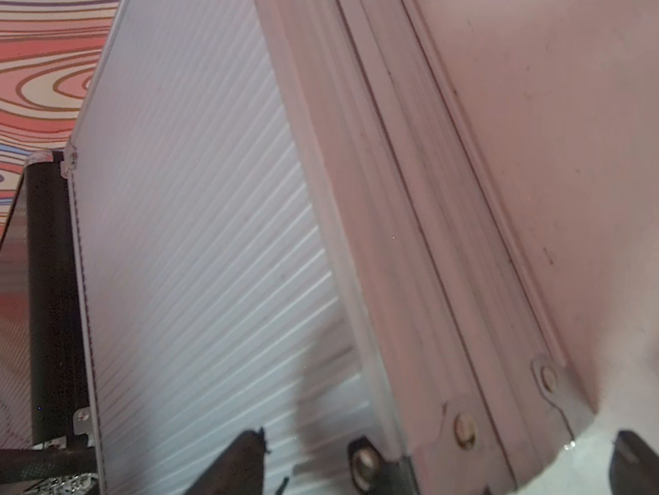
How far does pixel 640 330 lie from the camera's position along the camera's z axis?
0.104 m

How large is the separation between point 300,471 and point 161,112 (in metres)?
0.130

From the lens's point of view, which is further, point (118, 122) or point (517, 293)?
point (118, 122)

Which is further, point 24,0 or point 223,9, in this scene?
point 24,0

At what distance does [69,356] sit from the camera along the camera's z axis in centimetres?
34.8

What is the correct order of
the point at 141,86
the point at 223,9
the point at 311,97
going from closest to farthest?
the point at 311,97 < the point at 223,9 < the point at 141,86

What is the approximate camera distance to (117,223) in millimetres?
231

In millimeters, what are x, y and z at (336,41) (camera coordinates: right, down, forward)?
(2, -55, 128)

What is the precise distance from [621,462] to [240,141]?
0.399 ft

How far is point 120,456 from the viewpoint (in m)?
0.236

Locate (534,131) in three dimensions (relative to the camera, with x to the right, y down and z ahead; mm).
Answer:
(61, -32, 124)

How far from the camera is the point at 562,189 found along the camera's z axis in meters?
0.118

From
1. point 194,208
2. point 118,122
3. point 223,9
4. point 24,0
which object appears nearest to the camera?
point 223,9

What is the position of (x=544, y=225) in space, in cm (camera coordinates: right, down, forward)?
(6.3, -0.6, 12.4)

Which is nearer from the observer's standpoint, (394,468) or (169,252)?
(394,468)

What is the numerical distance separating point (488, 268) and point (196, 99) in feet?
0.356

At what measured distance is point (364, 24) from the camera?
0.451ft

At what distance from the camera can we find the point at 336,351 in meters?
0.107

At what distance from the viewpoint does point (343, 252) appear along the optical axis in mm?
104

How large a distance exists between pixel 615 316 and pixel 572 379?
0.79 inches

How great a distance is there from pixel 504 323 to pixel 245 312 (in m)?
0.072

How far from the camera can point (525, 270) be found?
12.8 cm

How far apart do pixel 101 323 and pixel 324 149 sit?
0.606ft
